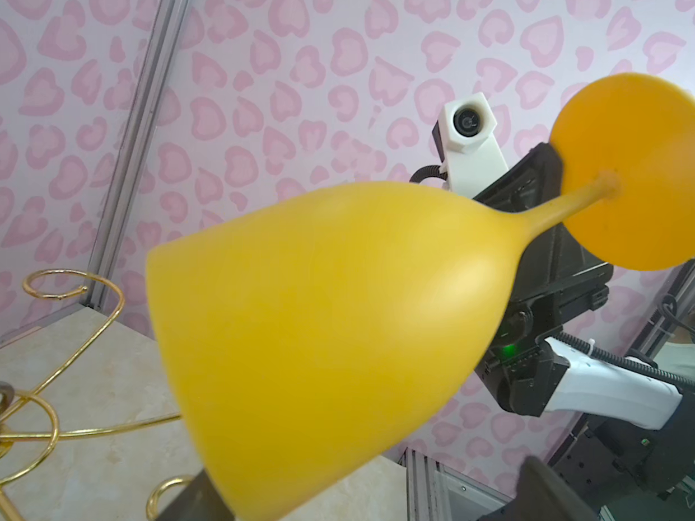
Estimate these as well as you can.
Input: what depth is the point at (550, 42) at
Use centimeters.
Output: 62.5
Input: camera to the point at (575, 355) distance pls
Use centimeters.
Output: 35.8
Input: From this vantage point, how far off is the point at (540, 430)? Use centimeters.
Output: 77.3
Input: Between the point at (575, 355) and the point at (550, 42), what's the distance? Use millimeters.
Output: 528
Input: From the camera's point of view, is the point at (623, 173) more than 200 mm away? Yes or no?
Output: no
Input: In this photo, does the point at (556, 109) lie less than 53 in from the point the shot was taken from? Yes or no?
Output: yes
